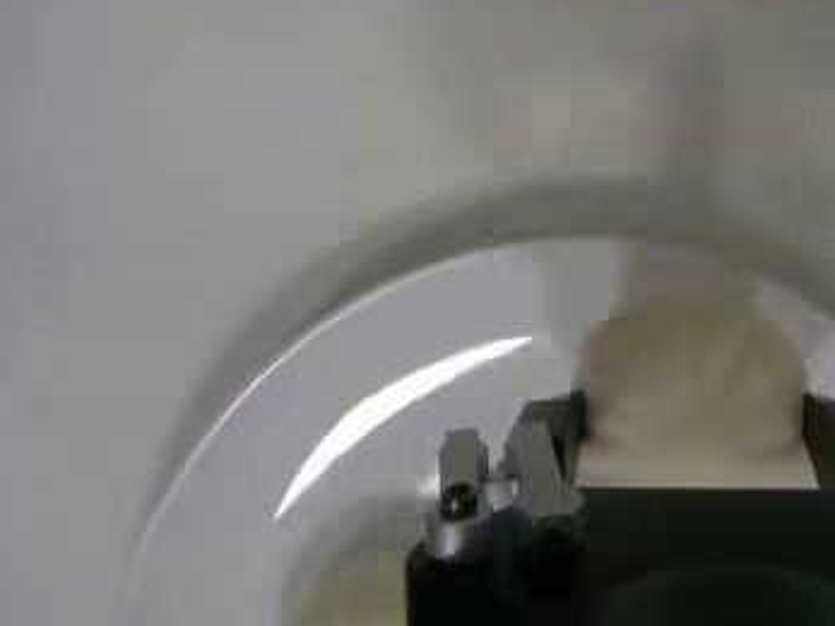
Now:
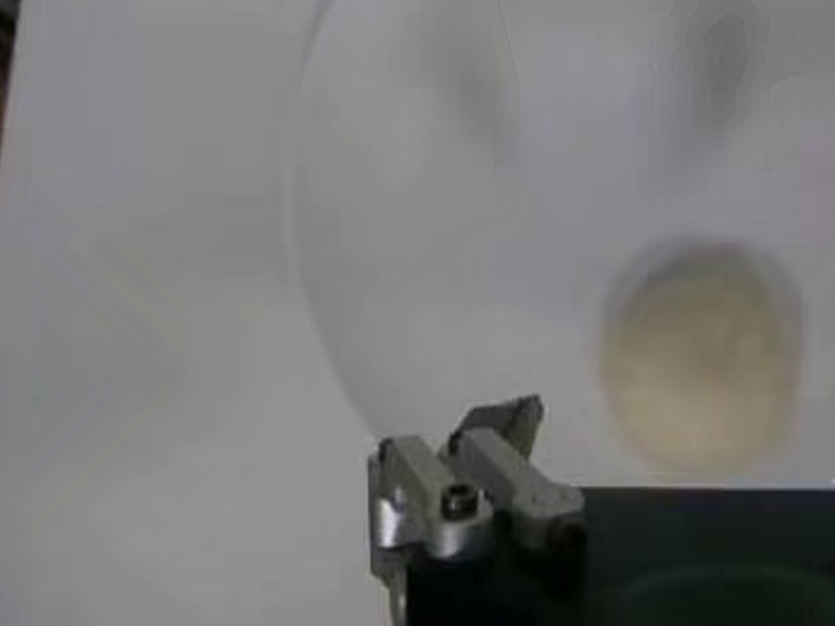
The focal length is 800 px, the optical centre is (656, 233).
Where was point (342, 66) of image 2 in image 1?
[165, 606]
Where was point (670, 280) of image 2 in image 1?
out of view
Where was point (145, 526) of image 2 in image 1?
out of view
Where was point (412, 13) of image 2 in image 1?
[241, 528]
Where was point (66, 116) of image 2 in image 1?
out of view
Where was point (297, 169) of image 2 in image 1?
out of view
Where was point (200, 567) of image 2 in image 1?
out of view
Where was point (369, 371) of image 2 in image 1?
out of view
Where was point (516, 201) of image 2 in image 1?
out of view
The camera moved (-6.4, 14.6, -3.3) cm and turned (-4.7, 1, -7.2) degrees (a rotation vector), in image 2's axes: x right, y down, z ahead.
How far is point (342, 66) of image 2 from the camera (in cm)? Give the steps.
Match in image 1: (165, 606)
Lens distortion: small
Without the rotation = (165, 606) rotated by (4.7, -1, 7.2) degrees = (123, 470)
Disparity in y = 470 - 66 = 404 px
Pixels from centre = 470 - 233 = 237 px
Depth = (focal length * move down - pixels from centre * move ahead) / disparity = (800 * 14.6 - 237 * (-3.3)) / 404 = (11680 - (-782.1)) / 404 = 12462.1 / 404 = 30.8 cm
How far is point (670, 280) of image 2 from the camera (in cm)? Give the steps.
Match in image 1: out of view, so can't triangulate
Depth ≈ 34.4 cm
